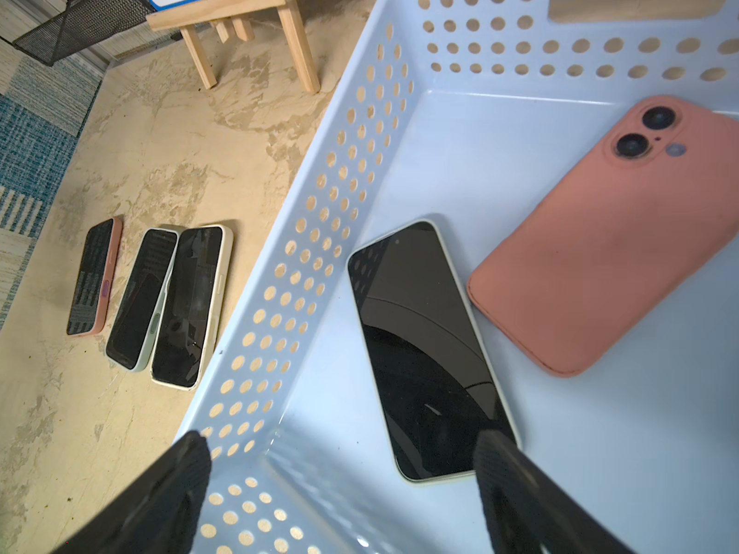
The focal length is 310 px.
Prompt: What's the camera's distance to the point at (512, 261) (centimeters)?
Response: Approximately 20.0 cm.

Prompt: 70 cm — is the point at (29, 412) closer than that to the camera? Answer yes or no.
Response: Yes.

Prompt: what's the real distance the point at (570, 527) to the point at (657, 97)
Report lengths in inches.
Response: About 8.9 in.

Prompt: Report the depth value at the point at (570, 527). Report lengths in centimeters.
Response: Close to 6.5 cm.

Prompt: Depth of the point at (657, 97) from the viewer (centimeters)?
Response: About 19.2 cm from the camera.

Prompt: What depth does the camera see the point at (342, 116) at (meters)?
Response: It's about 0.196 m away.

